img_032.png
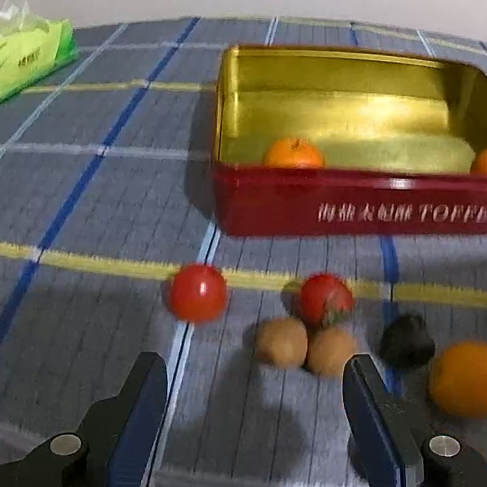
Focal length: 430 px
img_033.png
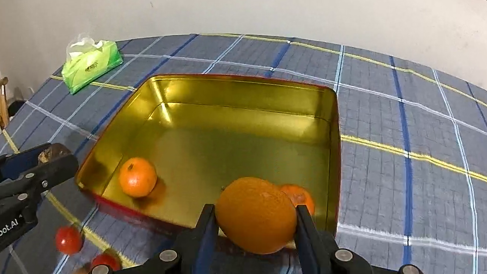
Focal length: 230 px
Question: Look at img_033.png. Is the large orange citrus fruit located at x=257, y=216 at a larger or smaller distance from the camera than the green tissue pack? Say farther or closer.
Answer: Closer

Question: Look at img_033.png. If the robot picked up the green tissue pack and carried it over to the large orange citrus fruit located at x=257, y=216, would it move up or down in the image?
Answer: Down

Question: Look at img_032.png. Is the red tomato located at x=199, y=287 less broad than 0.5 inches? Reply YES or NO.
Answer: NO

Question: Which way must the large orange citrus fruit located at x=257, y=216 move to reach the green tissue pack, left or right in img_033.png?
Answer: Left

